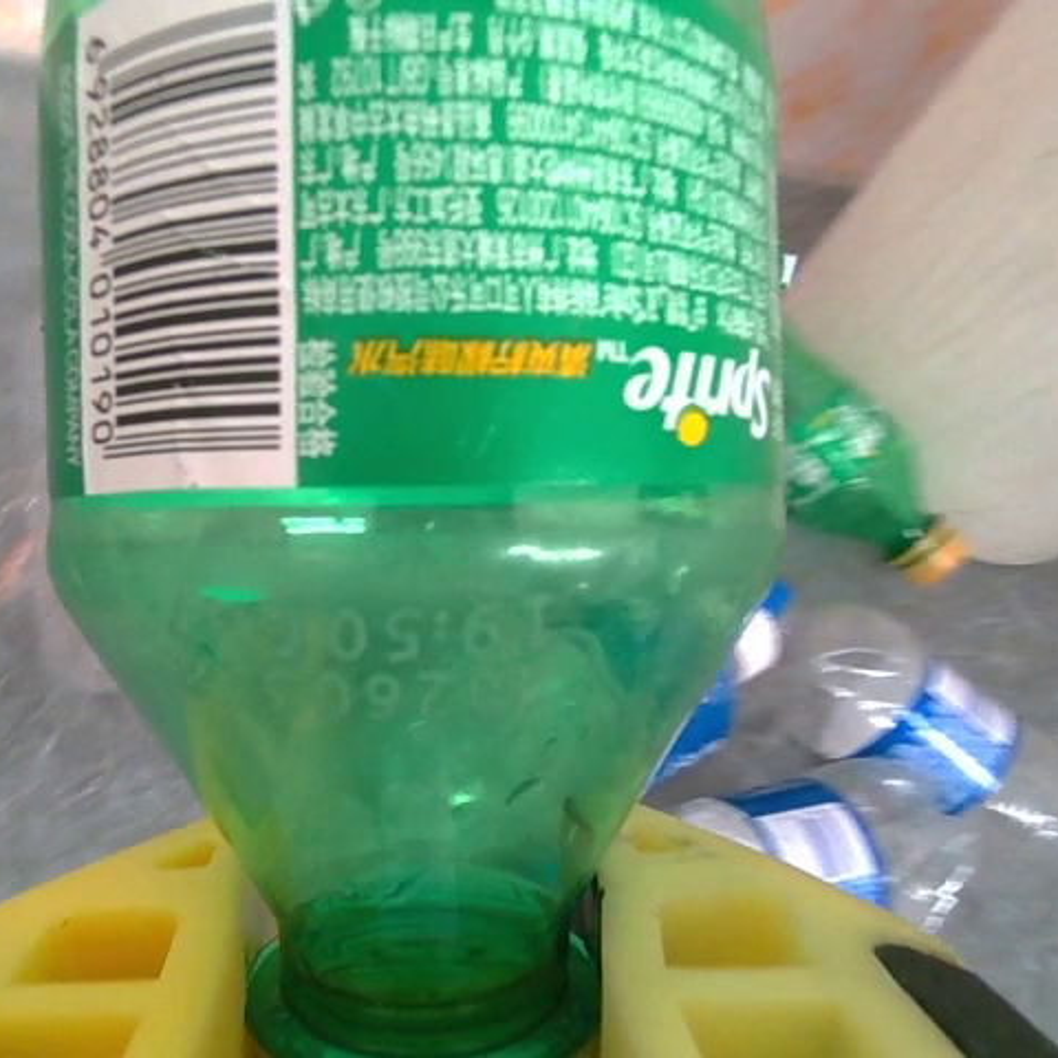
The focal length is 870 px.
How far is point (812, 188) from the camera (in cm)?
60.0
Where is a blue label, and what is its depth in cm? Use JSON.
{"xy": [955, 737], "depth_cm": 31.9}
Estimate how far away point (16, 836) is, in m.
0.258
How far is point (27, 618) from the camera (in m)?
0.290
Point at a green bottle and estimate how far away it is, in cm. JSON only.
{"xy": [417, 541], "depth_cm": 5.9}
